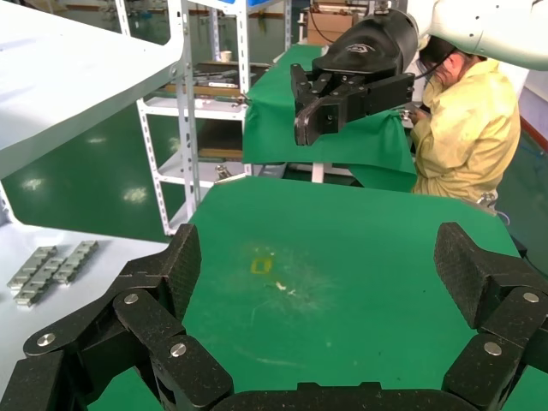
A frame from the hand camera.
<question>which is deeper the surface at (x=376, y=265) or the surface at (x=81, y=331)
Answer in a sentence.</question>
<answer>The surface at (x=376, y=265) is further.</answer>
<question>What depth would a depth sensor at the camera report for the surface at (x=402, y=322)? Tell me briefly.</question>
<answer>Somewhere near 18.6 inches.</answer>
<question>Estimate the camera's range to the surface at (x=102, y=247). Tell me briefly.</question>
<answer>Looks like 27.5 inches.</answer>
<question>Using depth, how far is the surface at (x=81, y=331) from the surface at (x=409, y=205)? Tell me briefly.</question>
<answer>Close to 26.3 inches.</answer>
